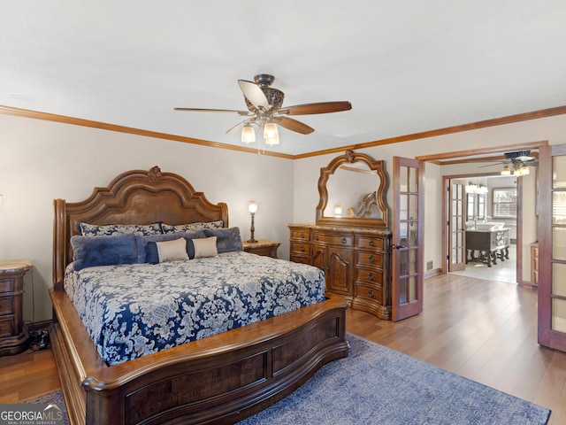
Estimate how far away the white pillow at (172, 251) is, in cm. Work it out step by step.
Endpoints: (157, 252), (186, 248)
Physical size ≈ 32.6 cm
Size in pixels = sqrt((186 - 157)^2 + (252 - 248)^2) = 29 px
Focal length ≈ 300 px
Depth = focal length * physical size / size in pixels = 300 * 32.6 / 29 = 337.2 cm
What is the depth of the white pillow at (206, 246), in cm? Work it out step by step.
Endpoints: (194, 248), (216, 246)
Physical size ≈ 27.5 cm
Size in pixels = sqrt((216 - 194)^2 + (248 - 246)^2) = 22 px
Depth = focal length * physical size / size in pixels = 300 * 27.5 / 22 = 375.0 cm
